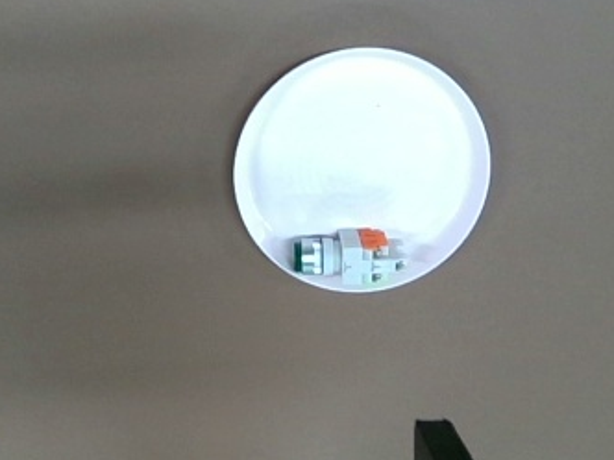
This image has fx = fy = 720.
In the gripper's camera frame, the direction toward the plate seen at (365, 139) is up.
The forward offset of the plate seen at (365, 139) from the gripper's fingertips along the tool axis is 0.37 m.
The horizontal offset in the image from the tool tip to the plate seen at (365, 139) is 0.10 m right.
